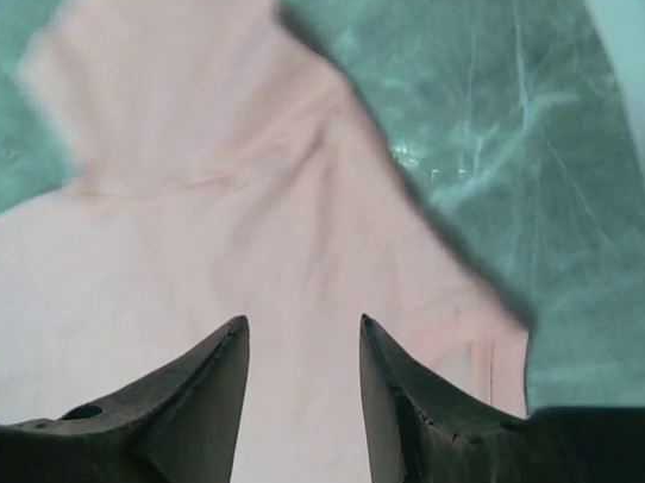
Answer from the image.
The pink cloth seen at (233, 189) sits on which side of the fingers, left or right?
Left
The sleeve seen at (443, 313) is on the left or the right of the end effector?
Right
How far is the pink cloth from me, looking through this camera (metres)? Round it.
0.29 metres
Along the approach direction, how far must the gripper still advance to reach the sleeve seen at (443, 313) (metres)? Round it.
0.06 metres
